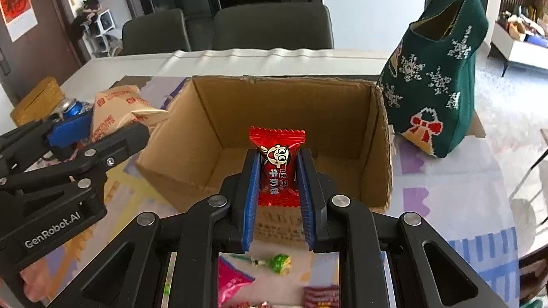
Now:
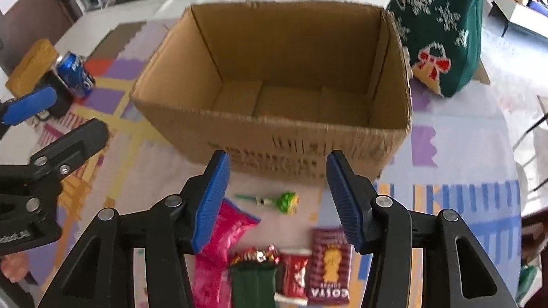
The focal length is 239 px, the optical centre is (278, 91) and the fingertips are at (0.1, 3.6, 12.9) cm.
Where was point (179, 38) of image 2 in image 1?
[181, 109]
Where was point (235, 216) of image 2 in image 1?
[231, 274]
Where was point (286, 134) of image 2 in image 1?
[275, 211]
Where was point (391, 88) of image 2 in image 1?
[377, 163]
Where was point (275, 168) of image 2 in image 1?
[268, 234]
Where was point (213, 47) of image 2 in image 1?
[213, 115]
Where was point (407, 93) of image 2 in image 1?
[389, 172]
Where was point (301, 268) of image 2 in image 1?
out of view
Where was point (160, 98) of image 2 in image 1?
[161, 167]
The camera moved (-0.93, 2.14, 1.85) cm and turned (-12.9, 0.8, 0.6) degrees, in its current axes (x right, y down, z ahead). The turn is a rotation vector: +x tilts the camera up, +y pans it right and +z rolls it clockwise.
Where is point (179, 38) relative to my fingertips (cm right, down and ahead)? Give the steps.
Match in image 1: (181, 109)
Lens distortion: too large to triangulate
Estimated depth ≈ 25.9 cm
Right of the camera ≈ -11.5 cm
Down from the camera ≈ -6.2 cm
Offset = (right, down, depth) − fingertips = (-11.5, -6.2, 25.9) − (0.1, 3.6, 12.9) = (-11.6, -9.8, 13.0) cm
Between the fingers? no
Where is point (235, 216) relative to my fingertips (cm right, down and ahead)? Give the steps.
Match in image 1: (231, 274)
Lens distortion: too large to triangulate
Estimated depth ≈ 23.8 cm
Right of the camera ≈ -4.7 cm
Down from the camera ≈ 14.0 cm
Offset = (right, down, depth) − fingertips = (-4.7, 14.0, 23.8) − (0.1, 3.6, 12.9) = (-4.8, 10.4, 10.9) cm
Between the fingers? no
